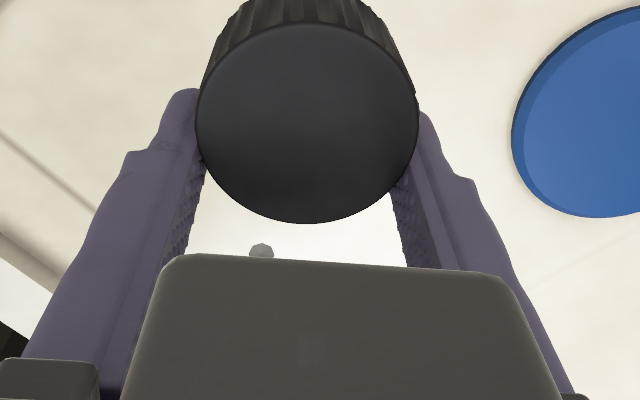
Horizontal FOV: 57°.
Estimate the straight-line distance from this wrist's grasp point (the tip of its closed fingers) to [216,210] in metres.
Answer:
0.166

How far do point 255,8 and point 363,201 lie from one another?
2.02 inches

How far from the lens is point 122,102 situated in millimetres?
288

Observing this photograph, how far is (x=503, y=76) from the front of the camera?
0.285 m

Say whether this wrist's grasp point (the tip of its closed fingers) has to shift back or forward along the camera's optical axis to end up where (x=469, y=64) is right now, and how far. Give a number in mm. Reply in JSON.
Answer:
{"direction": "forward", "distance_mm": 114}

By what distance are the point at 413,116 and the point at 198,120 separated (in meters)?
0.047

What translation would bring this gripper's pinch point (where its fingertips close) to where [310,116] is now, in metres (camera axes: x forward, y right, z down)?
(-0.038, 0.003, 0.003)

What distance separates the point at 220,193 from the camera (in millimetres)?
317

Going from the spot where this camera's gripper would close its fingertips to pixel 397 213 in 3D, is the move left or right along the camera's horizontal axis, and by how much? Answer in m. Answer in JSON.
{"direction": "right", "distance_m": 0.024}

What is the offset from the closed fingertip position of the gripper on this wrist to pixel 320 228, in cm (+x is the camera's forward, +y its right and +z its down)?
(16.4, 0.6, 3.7)

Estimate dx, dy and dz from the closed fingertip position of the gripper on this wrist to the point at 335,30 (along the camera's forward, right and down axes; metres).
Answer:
(-0.048, 0.009, -0.013)

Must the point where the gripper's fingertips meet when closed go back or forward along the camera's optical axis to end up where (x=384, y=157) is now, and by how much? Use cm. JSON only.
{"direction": "back", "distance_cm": 3.2}

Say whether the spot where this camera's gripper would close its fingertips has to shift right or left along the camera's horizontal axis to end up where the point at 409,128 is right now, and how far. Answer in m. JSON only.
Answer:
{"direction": "right", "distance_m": 0.025}

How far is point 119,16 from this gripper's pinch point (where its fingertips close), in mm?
144

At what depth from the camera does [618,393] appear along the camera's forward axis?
1.360 ft

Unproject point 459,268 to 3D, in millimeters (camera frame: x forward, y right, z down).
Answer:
(106, 25, 12)

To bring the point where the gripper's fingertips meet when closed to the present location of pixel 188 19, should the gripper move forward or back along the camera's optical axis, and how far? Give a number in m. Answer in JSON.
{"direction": "forward", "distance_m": 0.099}

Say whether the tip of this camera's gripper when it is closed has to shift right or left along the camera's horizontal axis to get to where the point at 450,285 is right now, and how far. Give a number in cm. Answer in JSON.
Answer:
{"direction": "right", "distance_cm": 1.7}

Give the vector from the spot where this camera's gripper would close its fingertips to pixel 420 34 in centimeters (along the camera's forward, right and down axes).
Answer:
(10.6, 5.2, -5.6)

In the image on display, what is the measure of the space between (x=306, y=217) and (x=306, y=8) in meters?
0.049
